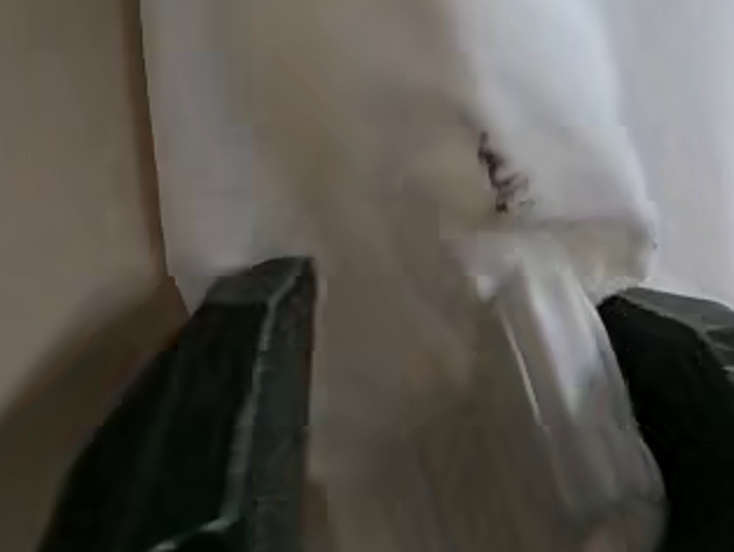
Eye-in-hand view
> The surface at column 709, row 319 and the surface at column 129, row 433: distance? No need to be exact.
5 centimeters
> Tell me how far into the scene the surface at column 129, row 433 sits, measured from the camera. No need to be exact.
7 centimeters
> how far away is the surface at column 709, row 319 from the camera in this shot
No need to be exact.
8 centimeters
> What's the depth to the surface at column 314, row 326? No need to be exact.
9 centimeters
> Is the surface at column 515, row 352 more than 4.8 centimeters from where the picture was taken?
Yes
